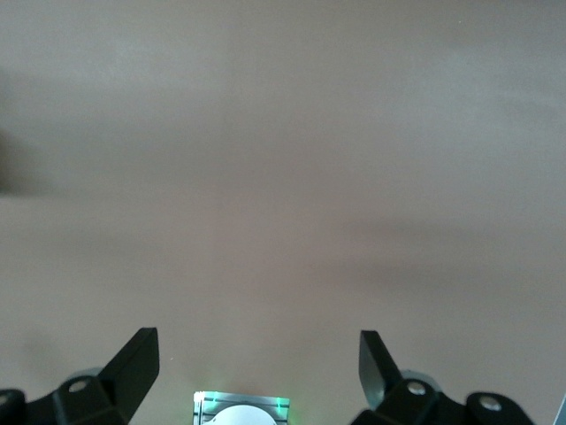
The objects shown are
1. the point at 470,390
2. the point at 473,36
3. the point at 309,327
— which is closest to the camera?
the point at 473,36

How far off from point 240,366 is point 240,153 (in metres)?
0.416

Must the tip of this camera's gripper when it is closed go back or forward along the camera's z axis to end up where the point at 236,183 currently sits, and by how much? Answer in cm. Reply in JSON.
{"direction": "forward", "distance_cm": 42.1}

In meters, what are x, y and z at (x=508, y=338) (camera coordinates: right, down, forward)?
(0.443, 0.247, 0.671)

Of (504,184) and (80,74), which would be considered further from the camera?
(504,184)

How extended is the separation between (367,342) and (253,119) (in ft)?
1.567

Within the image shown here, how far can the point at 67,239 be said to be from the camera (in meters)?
0.605

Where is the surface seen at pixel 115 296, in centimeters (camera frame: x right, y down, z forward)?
(-31.7, 15.3, 63.4)

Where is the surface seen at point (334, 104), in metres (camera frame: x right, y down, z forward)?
(0.080, -0.178, 0.555)

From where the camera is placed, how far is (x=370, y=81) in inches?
21.55

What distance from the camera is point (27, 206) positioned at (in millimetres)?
589

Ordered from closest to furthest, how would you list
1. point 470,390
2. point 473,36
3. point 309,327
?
1. point 473,36
2. point 309,327
3. point 470,390

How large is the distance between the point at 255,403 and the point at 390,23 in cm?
74.5

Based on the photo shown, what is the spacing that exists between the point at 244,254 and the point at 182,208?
0.135 m

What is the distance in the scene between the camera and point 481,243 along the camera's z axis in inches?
24.39

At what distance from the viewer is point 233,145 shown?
0.569m

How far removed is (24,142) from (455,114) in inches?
28.15

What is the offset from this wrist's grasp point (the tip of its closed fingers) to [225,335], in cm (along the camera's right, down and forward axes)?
(-10.5, 17.4, 49.5)

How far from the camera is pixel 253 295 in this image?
63.8cm

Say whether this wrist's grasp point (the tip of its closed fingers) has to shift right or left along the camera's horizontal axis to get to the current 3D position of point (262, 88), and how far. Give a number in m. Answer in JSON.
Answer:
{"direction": "left", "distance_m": 0.026}

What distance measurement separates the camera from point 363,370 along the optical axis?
0.142 meters

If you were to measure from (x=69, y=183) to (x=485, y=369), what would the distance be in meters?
0.866

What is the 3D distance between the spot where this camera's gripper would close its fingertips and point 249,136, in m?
0.446

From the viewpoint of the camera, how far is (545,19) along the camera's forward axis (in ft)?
1.737

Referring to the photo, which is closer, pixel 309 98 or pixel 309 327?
pixel 309 98

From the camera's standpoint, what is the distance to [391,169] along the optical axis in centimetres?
58.3
